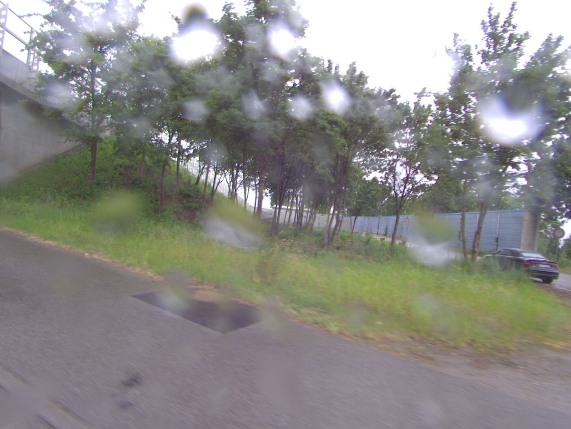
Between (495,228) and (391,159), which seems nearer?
(391,159)

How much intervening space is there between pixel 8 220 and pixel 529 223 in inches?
1337

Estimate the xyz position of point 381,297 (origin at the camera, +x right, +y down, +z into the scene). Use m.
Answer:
(1.69, 1.40, 6.12)

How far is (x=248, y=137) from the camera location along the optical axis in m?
10.1

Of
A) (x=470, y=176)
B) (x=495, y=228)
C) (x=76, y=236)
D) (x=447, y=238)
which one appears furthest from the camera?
(x=447, y=238)

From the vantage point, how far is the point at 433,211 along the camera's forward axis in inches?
2002

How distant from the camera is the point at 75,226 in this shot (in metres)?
11.8

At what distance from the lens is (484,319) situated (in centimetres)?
606

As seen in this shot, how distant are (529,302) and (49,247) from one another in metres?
11.5

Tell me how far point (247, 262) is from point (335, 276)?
1.99m

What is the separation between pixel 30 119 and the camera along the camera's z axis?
72.2 ft

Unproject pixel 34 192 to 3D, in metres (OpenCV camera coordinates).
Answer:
(-13.15, -1.07, 18.64)

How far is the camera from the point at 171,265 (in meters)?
7.34

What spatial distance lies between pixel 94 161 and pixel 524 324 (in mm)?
20674

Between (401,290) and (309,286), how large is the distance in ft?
5.79

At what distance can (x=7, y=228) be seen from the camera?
34.8 feet

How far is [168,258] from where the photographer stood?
27.2 ft

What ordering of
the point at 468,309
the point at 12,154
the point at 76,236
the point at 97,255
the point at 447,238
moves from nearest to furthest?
the point at 468,309, the point at 97,255, the point at 76,236, the point at 12,154, the point at 447,238

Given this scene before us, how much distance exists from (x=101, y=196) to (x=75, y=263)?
1421 cm

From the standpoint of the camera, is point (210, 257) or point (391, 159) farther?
point (391, 159)

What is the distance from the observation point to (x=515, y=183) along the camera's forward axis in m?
12.3

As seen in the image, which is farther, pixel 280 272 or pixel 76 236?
pixel 76 236

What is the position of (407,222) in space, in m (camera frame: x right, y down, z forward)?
(21.56, 1.45, 62.19)
